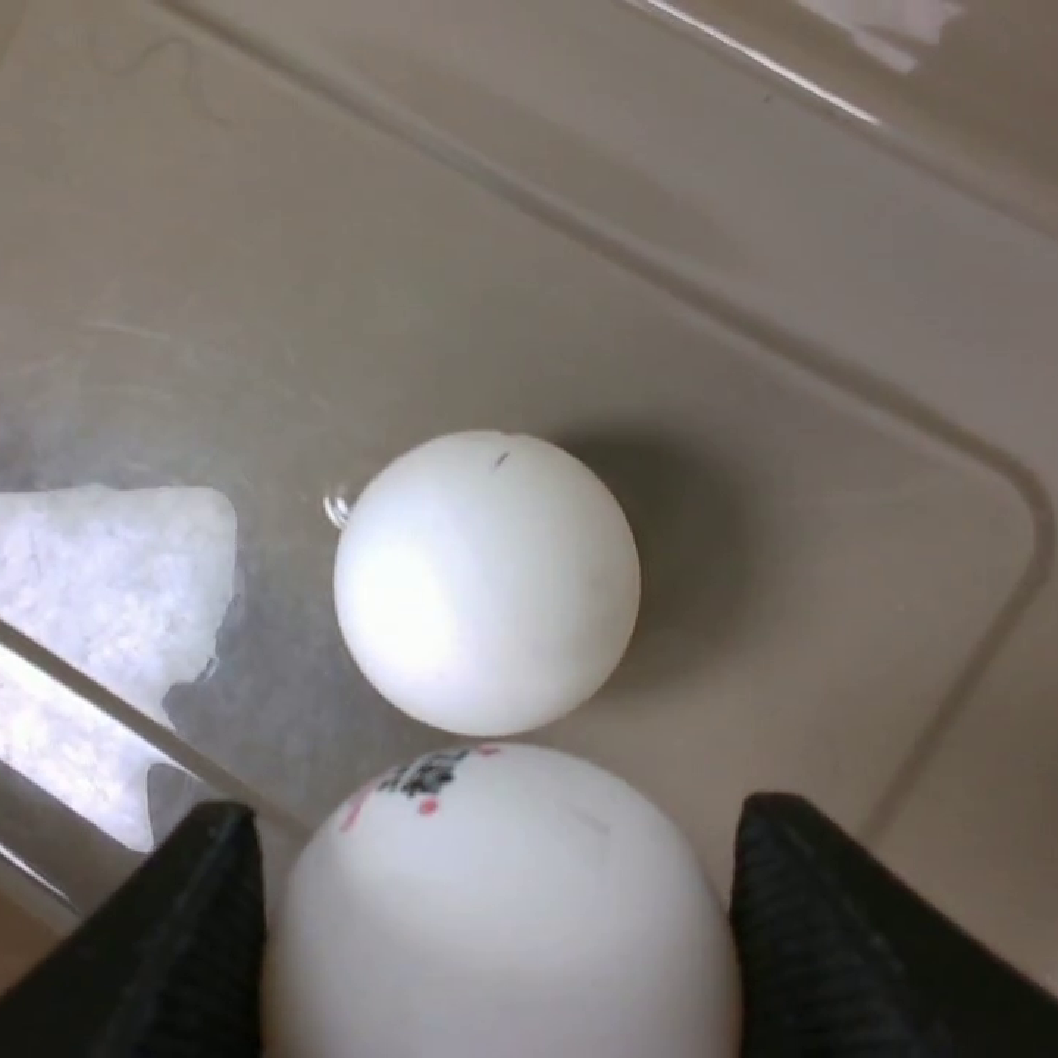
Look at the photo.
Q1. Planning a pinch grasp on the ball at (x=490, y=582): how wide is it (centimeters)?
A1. 3.9 cm

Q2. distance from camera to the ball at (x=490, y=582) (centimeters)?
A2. 16.0 cm

